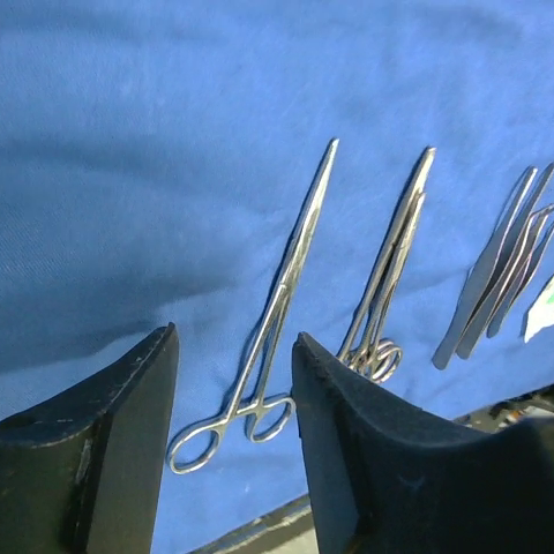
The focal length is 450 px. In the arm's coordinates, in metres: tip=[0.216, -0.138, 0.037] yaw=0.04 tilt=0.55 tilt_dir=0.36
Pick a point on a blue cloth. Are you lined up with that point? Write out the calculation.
Blue cloth: at (96, 166)
Spot straight below the gripper: (204, 301)
Gap right in the image ~ -0.028 m
Gap up in the image ~ 0.058 m
Image right, in the arm's axes = (cos(yaw), sin(yaw)) = (cos(0.04), sin(0.04)) = (0.999, 0.040)
Image up, in the arm's axes = (-sin(yaw), cos(yaw)) = (-0.040, 0.999)
Move = gap right * image right + gap up * image up = -0.028 * (0.999, 0.040) + 0.058 * (-0.040, 0.999) = (-0.030, 0.057) m
Target = tip + move = (0.216, -0.138) + (-0.030, 0.057) = (0.186, -0.081) m
Distance to move = sqrt((-0.030)**2 + 0.057**2) = 0.064 m
Lined up (within 0.02 m)? 0.064 >= 0.02, so no
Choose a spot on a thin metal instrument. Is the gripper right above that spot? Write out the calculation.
Thin metal instrument: at (254, 409)
Spot straight below the gripper: (204, 301)
Gap right in the image ~ 0.019 m
Gap up in the image ~ -0.074 m
Image right, in the arm's axes = (cos(yaw), sin(yaw)) = (cos(0.04), sin(0.04)) = (0.999, 0.040)
Image up, in the arm's axes = (-sin(yaw), cos(yaw)) = (-0.040, 0.999)
Move = gap right * image right + gap up * image up = 0.019 * (0.999, 0.040) + (-0.074) * (-0.040, 0.999) = (0.022, -0.073) m
Target = tip + move = (0.216, -0.138) + (0.022, -0.073) = (0.238, -0.211) m
Distance to move = sqrt(0.022**2 + (-0.073)**2) = 0.076 m
Lined up (within 0.02 m)? 0.076 >= 0.02, so no
